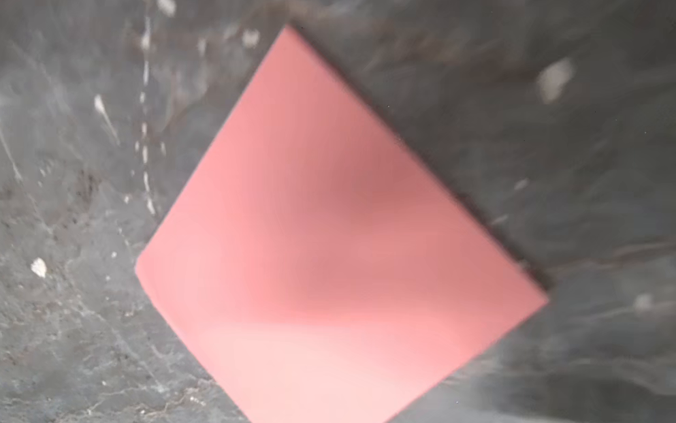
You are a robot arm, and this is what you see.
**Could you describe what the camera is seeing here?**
A flat, plain pink piece that looks like paper lies at an angle on a dark grey, marble-like surface. The surface has pale flecks and faint veins, and a soft shadow falls across the pink piece. The picture is a little blurry, and the bottom corner of the pink piece is cut off.

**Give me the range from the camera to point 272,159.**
4.3 inches

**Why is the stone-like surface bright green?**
It isn't green; the surface is dark grey with pale marks.

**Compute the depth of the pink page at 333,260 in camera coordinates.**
4.5 inches

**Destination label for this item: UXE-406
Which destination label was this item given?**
The item's destination label is UXE-406.

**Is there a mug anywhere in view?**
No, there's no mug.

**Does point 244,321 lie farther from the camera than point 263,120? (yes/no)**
yes

